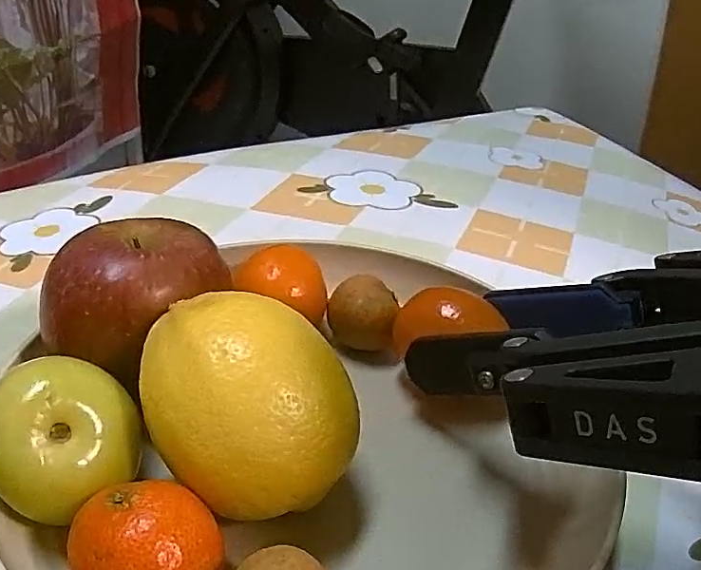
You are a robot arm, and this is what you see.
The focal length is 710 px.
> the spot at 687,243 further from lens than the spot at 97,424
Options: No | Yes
Yes
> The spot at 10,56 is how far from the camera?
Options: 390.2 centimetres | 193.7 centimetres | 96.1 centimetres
96.1 centimetres
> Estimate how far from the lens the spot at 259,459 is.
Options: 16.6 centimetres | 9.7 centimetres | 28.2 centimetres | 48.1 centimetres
16.6 centimetres
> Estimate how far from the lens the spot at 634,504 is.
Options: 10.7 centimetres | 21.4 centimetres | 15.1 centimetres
21.4 centimetres
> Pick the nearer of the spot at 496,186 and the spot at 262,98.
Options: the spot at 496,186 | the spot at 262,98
the spot at 496,186
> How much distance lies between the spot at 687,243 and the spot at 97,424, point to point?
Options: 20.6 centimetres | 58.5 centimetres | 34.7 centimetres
34.7 centimetres
